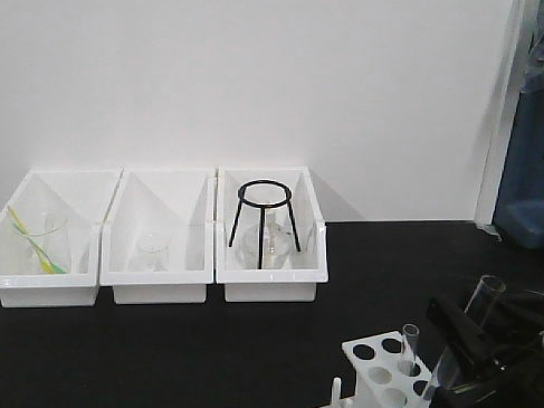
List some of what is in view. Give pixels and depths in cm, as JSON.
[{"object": "clear glass funnel", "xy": [53, 247], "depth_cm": 90.8}, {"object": "clear glass flask", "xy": [278, 245], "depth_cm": 87.4}, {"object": "black wire tripod stand", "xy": [263, 195], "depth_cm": 94.5}, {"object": "clear glass beaker", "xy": [152, 246], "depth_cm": 90.2}]
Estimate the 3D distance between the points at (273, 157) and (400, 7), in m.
0.311
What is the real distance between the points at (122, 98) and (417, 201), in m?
0.541
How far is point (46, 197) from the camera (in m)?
0.941
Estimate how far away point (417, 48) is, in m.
0.871
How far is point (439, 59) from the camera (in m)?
0.880
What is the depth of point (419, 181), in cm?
96.3
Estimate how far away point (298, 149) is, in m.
0.927
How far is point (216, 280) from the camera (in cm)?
75.1
